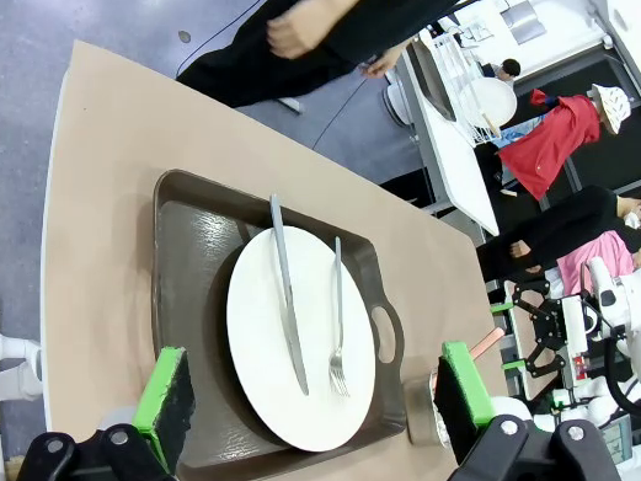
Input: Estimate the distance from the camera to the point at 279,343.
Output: That's 45.5 cm.
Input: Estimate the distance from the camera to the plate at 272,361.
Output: That's 43.4 cm.
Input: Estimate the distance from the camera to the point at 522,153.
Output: That's 205.1 cm.
